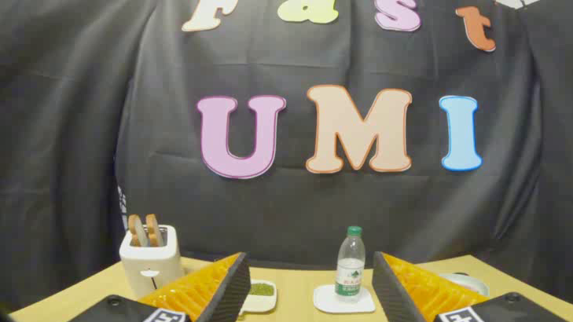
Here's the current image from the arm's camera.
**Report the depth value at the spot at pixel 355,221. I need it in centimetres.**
75.0 cm

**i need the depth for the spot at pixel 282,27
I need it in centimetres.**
76.6 cm

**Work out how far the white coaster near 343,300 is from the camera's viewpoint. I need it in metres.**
0.504 m

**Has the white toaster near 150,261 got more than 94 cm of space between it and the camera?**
No

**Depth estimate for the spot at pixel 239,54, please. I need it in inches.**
30.8 in

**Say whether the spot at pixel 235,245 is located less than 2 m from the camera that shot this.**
Yes

